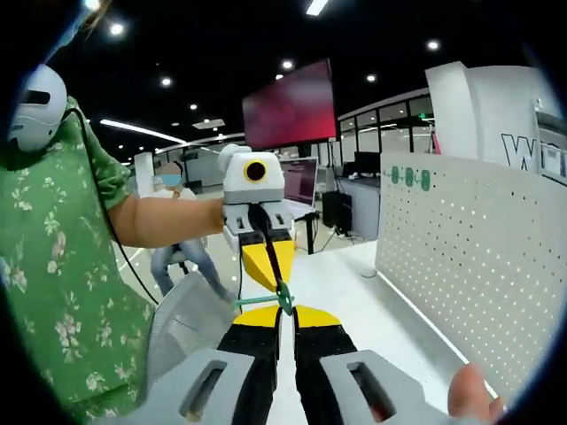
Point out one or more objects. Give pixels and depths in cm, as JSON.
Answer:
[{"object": "hook", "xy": [283, 297], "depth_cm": 13.1}, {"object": "worktop", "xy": [354, 292], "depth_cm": 47.3}]

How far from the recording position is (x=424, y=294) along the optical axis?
1.070 feet

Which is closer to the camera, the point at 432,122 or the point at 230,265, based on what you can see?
the point at 230,265

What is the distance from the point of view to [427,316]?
0.31 metres

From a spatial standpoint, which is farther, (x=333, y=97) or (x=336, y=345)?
(x=333, y=97)

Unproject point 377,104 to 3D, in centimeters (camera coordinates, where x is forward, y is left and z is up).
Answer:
(353.6, -222.4, 281.4)

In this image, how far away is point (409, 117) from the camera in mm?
2871

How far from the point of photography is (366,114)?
4.09 m

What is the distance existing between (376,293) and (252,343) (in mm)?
498

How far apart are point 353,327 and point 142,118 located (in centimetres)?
504.8

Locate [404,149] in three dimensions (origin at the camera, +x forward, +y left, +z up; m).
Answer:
(3.295, -2.571, 1.532)

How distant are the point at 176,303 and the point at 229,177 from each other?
0.836 feet

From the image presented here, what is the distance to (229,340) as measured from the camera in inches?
2.45

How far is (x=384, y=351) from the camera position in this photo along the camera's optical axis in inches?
10.80

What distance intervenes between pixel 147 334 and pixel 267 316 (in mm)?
244

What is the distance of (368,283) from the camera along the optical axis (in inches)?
19.68

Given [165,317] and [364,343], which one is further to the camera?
[364,343]

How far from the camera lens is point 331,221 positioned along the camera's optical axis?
2802 mm
